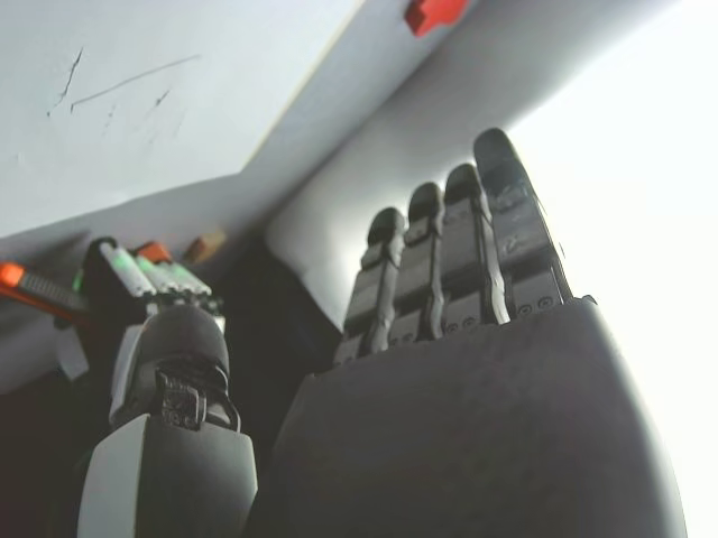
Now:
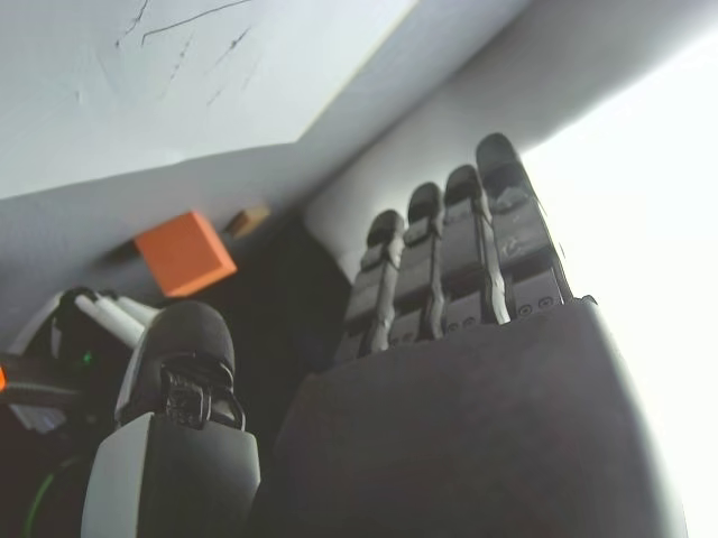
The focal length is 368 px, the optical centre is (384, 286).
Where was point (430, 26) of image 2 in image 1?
[350, 65]
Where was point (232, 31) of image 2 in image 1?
[155, 92]
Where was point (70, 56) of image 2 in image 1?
[6, 129]
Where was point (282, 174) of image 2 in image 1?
[233, 201]
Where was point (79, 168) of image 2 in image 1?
[25, 217]
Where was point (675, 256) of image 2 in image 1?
[601, 253]
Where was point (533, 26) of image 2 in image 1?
[453, 55]
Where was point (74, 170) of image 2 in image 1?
[21, 220]
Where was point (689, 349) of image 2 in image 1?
[624, 337]
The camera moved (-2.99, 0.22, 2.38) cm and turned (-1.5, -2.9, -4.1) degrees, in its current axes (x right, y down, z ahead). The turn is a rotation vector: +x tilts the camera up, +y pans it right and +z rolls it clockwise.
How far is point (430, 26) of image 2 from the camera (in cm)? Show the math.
Same point in image 1: (350, 65)
Lens distortion: small
With the camera's turn undone = (350, 65) rotated by (1.5, 2.9, 4.1) degrees = (385, 51)
Disparity in x = 385 - 430 = -45 px
Pixels from centre = 385 - 384 = 1 px
Depth = (focal length * move right - pixels from centre * move ahead) / disparity = (368 * (-2.99) - 1 * 2.38) / (-45) = (-1100.32 - 2.38) / (-45) = -1102.7 / (-45) = 24.5 cm
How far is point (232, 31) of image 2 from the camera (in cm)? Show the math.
Same point in image 1: (155, 92)
Lens distortion: small
With the camera's turn undone = (155, 92) rotated by (1.5, 2.9, 4.1) degrees = (191, 70)
Disparity in x = 191 - 232 = -41 px
Pixels from centre = 191 - 384 = -193 px
Depth = (focal length * move right - pixels from centre * move ahead) / disparity = (368 * (-2.99) - (-193) * 2.38) / (-41) = (-1100.32 - (-459.34)) / (-41) = -640.98 / (-41) = 15.6 cm
